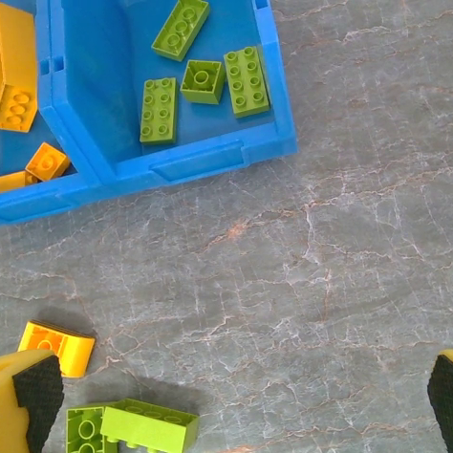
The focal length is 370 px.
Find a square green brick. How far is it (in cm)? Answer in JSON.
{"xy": [204, 75], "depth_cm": 33.5}
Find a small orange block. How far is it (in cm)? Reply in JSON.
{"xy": [73, 348], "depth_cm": 29.9}
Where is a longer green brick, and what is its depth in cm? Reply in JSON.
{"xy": [179, 32], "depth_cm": 35.9}
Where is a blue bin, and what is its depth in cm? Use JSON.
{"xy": [97, 56], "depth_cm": 29.8}
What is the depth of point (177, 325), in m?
0.308
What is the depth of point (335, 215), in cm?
30.5
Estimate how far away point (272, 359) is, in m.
0.288
